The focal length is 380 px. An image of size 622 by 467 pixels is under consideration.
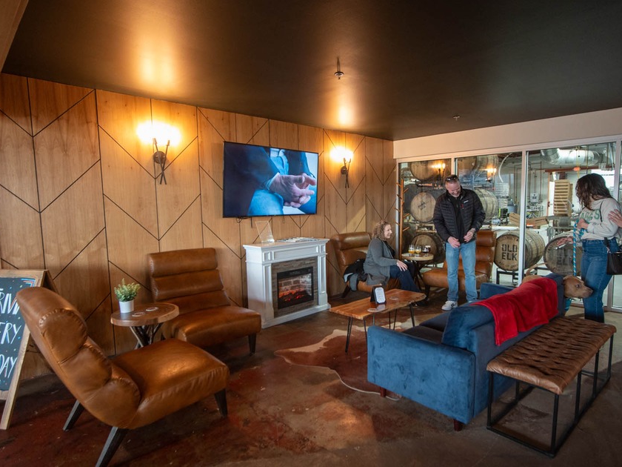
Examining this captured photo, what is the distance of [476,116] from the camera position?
15.7ft

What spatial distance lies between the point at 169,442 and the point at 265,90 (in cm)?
297

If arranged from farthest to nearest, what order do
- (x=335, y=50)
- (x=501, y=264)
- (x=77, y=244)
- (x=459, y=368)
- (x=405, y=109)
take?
(x=501, y=264) > (x=405, y=109) > (x=77, y=244) > (x=335, y=50) > (x=459, y=368)

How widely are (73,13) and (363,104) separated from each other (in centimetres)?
278

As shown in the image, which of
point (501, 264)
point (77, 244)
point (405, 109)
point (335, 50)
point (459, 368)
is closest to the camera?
point (459, 368)

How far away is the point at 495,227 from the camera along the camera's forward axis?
580 centimetres

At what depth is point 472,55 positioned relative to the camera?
278 cm

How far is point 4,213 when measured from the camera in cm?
327

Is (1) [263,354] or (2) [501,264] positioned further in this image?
(2) [501,264]

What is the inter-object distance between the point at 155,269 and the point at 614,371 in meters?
4.20

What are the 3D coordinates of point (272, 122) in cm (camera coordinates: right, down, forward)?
(-50, -144, 498)

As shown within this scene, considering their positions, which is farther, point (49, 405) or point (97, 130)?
point (97, 130)

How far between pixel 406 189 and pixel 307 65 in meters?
4.21

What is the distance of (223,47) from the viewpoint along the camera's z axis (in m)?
2.62

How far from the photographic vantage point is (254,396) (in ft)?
9.48

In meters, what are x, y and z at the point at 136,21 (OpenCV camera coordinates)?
(-1.00, -1.22, 2.24)

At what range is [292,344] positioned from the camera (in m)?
3.93

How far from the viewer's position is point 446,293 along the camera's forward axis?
5797mm

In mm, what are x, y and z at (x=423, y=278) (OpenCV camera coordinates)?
(1656, 654, 5470)

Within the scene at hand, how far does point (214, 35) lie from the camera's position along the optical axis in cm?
244

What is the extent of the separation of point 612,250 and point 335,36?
2958mm

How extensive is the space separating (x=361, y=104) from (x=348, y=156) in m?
1.83

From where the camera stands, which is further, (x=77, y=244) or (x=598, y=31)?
(x=77, y=244)
